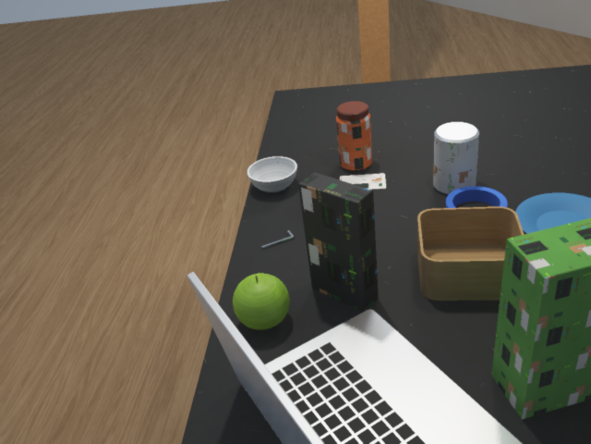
> Depth of the card located at [367, 180] from the viewer? Answer in centimetres. Round it. Digits only.
110
> Camera-to-surface at [491, 173] range? Answer in centimetres. Round it. Digits only.
107
> How far from the camera would you say the surface at [126, 330] is? Answer in centimetres. Round it. Digits only.
174
> what's the real distance the jar located at [354, 136] to the can located at [455, 156]
Answer in centimetres. Round it. Digits only.
20
> depth from camera for the jar located at [354, 136]
Answer in centimetres. Round it. Digits only.
108
> Let me know the depth of the bowl located at [272, 172]. Answer in centimetres. Round it. Digits only.
114
> Please report the distance between the lens and the can located at [455, 156]. Answer in centimetres. Round it. Digits only.
97
> What's the straight distance from the card located at [367, 180] over to the bowl located at [272, 172]? Answer in centimetres. Round it. Digits only.
19
